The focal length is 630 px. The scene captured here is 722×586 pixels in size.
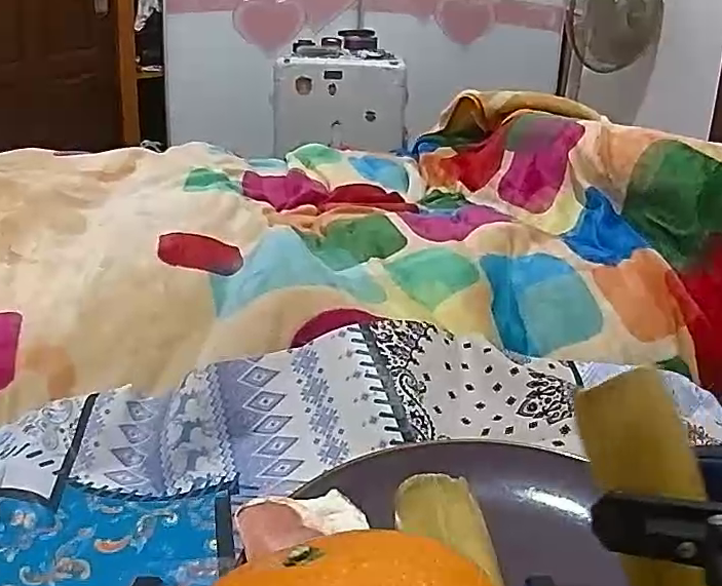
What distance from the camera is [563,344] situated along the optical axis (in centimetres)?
54.3

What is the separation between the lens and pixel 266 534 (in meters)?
0.217

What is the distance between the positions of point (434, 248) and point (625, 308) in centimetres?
19.7

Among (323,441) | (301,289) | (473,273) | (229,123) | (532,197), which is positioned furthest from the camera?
(229,123)

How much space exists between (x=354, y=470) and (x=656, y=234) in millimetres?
584

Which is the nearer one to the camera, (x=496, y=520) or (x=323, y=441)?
(x=496, y=520)

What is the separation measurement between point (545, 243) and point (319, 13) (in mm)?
1516

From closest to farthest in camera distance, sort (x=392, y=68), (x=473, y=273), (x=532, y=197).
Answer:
(x=473, y=273) → (x=532, y=197) → (x=392, y=68)

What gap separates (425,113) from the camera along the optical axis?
208.6 cm

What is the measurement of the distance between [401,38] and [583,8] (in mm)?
642

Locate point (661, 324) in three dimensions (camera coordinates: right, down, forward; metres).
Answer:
(0.289, 0.020, 0.562)

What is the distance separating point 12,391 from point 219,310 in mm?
180

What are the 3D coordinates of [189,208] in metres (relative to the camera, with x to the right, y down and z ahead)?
(-0.195, -0.102, 0.707)

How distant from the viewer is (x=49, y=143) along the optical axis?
2315 mm

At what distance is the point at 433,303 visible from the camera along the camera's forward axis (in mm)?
551

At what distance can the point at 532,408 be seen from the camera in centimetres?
40.5

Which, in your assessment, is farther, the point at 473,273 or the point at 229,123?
the point at 229,123

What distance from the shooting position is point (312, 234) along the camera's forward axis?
2.309 feet

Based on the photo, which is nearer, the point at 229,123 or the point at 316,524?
the point at 316,524

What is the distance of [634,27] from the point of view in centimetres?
161.4

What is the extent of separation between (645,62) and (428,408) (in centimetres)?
184.8

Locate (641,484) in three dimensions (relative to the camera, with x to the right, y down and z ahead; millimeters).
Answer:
(86, 55, 171)

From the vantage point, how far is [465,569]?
99 millimetres
